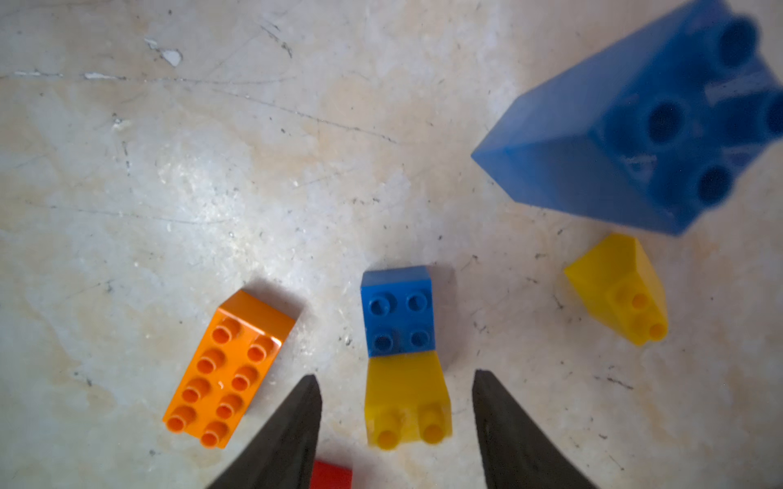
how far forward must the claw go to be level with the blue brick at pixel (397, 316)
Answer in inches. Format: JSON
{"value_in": 1.3}
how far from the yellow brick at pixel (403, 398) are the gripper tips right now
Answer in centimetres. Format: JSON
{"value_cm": 0.9}
